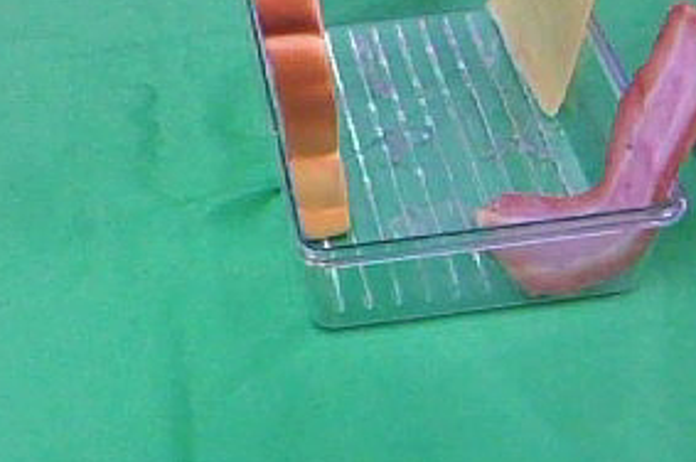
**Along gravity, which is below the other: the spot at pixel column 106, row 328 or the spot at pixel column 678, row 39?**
the spot at pixel column 106, row 328

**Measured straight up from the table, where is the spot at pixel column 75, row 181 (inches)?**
0.0 in

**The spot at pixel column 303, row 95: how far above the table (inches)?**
3.1 in

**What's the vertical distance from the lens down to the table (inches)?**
14.0 in

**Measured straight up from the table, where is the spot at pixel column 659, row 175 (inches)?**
2.0 in

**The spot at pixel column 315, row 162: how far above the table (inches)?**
1.7 in

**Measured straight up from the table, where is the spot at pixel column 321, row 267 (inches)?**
1.6 in

